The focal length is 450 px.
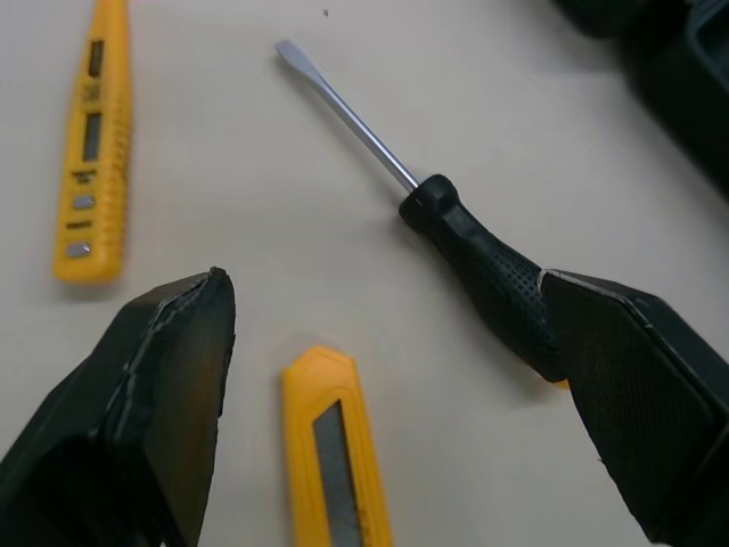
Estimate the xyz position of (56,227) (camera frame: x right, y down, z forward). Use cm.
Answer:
(-9.2, -1.4, 13.2)

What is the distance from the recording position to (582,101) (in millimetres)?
182

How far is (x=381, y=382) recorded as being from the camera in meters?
0.139

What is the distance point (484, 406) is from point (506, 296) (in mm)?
35

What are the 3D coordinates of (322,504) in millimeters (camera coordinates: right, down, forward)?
(-12, 65, 125)

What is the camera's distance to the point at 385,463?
0.130 meters

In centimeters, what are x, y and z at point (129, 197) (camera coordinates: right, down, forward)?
(-7.6, -2.4, 14.2)

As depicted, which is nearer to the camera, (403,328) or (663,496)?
(663,496)

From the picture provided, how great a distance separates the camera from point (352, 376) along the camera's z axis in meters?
0.138

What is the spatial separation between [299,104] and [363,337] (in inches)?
3.48

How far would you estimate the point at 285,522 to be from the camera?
0.124 m

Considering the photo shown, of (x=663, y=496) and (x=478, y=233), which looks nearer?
(x=663, y=496)

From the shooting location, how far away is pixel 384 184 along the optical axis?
0.159 metres

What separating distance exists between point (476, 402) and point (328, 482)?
51mm

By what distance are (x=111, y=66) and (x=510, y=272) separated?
150 mm

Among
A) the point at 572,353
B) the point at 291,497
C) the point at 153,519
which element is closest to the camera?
the point at 153,519

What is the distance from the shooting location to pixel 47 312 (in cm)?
13.0

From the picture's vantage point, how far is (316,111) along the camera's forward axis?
0.537 feet

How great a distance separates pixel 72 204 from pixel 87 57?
5.6cm

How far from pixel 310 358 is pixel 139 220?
69mm

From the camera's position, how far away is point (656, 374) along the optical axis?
6.3 centimetres

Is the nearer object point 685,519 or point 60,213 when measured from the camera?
point 685,519

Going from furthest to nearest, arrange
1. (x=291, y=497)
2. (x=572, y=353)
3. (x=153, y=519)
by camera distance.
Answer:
(x=291, y=497) → (x=572, y=353) → (x=153, y=519)
